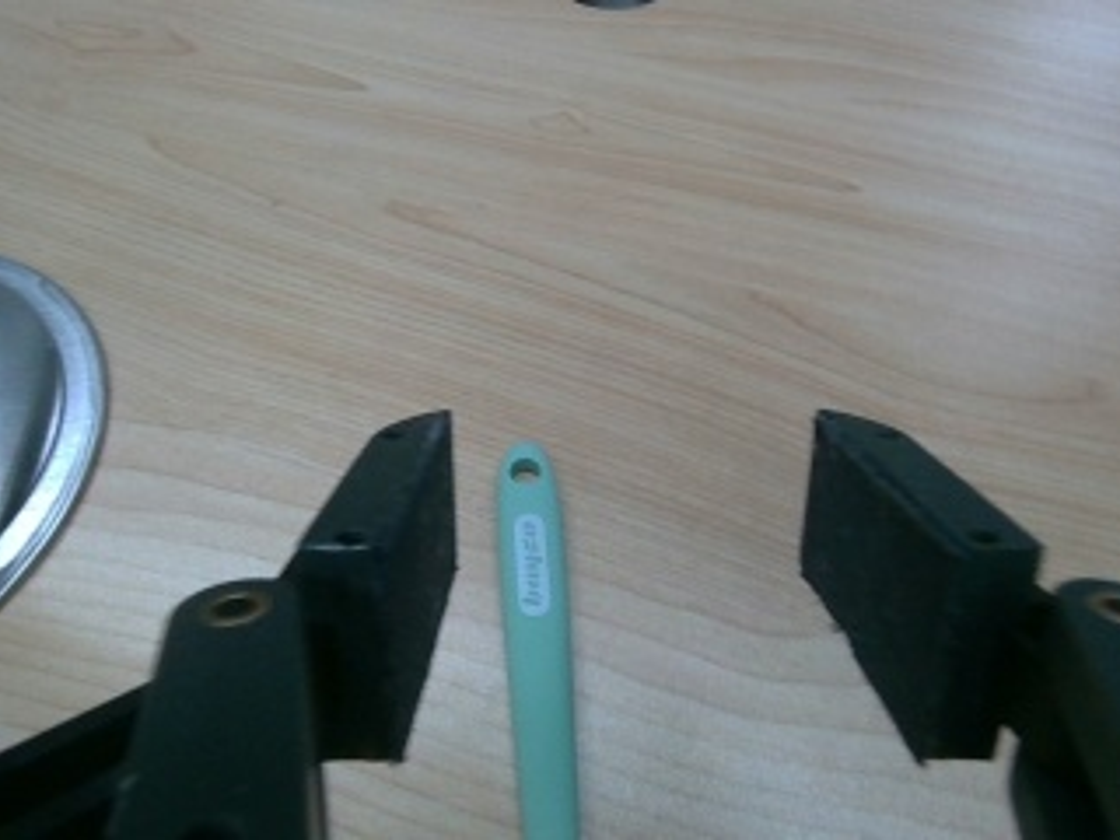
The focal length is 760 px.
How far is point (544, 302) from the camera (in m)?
0.223
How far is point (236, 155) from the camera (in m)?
0.256
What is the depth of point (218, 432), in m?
0.199
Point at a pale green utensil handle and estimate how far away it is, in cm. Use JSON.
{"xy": [530, 537], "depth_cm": 17.6}
